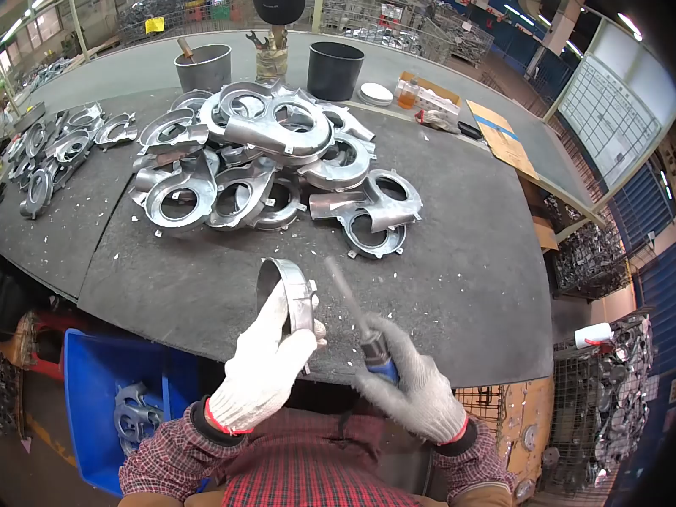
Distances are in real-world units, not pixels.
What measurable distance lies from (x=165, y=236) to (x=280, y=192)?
0.270 m

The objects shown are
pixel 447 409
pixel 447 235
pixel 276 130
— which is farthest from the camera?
pixel 447 235

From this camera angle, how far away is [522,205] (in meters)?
0.742

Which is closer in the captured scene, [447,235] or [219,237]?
[219,237]

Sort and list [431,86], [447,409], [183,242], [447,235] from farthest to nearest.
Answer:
[431,86]
[447,235]
[183,242]
[447,409]

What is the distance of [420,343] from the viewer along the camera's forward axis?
1.565 feet

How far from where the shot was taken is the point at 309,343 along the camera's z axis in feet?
0.830

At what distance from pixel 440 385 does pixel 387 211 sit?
0.344 m

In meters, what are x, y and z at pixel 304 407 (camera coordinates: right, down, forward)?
(-0.068, 0.343, 0.506)

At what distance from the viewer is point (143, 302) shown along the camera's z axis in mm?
390

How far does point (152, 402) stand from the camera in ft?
2.124

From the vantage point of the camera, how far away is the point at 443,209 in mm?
637

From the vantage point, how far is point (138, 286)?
0.404m

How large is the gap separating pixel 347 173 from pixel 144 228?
1.485 feet

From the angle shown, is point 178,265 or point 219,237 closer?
point 178,265

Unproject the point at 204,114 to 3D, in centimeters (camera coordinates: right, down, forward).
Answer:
(-29.4, -31.7, 46.9)

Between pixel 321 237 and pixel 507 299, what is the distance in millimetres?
500

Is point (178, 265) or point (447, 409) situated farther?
point (178, 265)

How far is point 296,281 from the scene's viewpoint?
10.98 inches

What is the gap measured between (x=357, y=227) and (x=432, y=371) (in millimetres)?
363

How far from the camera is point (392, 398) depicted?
0.238 m

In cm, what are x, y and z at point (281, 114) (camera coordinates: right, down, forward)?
(-11.9, -30.7, 50.7)

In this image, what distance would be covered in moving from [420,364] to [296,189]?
0.424 meters
